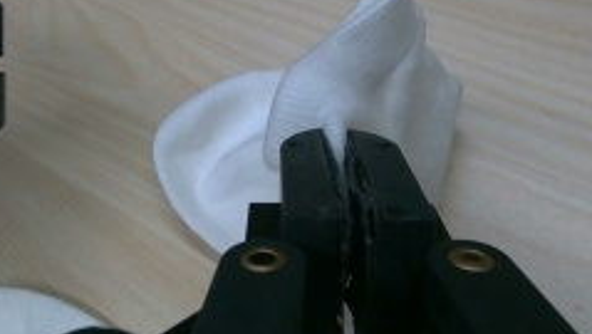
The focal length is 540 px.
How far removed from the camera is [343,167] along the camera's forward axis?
109mm

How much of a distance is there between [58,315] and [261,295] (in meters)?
0.147

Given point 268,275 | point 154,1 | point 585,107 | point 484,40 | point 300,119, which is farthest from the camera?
point 154,1

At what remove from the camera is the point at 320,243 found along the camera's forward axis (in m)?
0.079

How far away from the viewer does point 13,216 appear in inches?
8.52

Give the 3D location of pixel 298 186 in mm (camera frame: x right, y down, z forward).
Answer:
(0, 3, 86)

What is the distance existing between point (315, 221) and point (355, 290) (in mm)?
15

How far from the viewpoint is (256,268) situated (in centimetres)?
7.0

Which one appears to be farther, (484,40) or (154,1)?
(154,1)

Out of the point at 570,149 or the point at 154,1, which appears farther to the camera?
the point at 154,1

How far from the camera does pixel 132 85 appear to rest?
23.3 centimetres

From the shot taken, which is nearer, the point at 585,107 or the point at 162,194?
the point at 585,107

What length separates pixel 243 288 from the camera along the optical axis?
0.216 feet

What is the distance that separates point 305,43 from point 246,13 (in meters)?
0.035

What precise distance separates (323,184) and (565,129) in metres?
0.127

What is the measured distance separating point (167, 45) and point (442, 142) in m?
0.133

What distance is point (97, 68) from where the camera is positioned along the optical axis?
243 mm

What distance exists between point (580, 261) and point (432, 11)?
0.109 meters

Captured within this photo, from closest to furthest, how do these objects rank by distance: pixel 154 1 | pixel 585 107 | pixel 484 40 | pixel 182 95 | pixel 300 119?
pixel 300 119, pixel 585 107, pixel 484 40, pixel 182 95, pixel 154 1

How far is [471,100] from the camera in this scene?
192 mm

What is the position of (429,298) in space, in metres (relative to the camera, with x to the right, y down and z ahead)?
(0.017, 0.017, 0.071)

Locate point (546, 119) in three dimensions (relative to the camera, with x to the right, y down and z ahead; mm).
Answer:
(84, -16, 182)

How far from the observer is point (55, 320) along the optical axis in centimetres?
18.4
